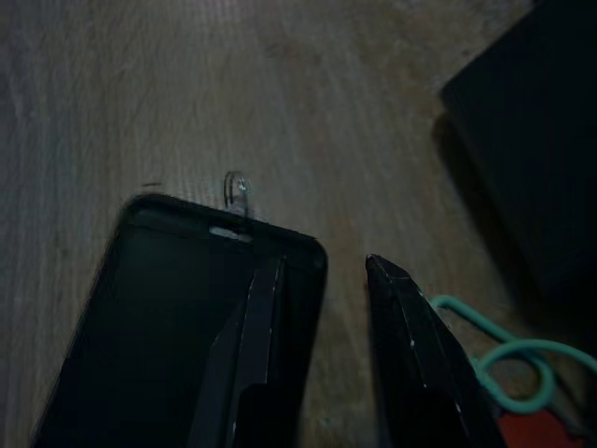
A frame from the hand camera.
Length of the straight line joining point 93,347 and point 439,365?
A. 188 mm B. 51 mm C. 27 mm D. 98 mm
D
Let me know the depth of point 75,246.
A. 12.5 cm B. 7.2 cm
A
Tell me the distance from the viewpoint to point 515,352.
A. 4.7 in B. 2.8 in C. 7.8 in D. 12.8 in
A
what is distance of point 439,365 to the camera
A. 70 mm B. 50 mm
A
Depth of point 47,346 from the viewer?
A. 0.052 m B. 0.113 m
B
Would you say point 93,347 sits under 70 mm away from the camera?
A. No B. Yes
A
